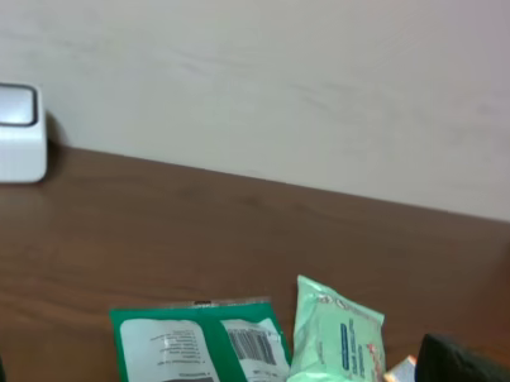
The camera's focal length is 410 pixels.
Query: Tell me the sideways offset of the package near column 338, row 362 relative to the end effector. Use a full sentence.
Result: Relative to the jaws, the side-to-side position of the package near column 338, row 362 is 0.093m to the right.
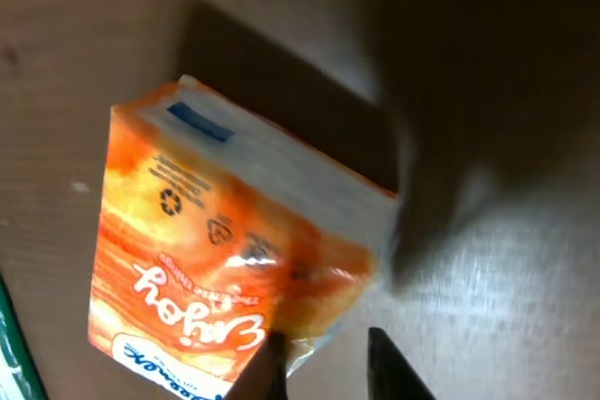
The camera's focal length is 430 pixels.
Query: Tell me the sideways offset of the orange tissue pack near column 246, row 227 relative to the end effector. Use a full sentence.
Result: Relative to the jaws, the side-to-side position of the orange tissue pack near column 246, row 227 is 0.012m to the left.
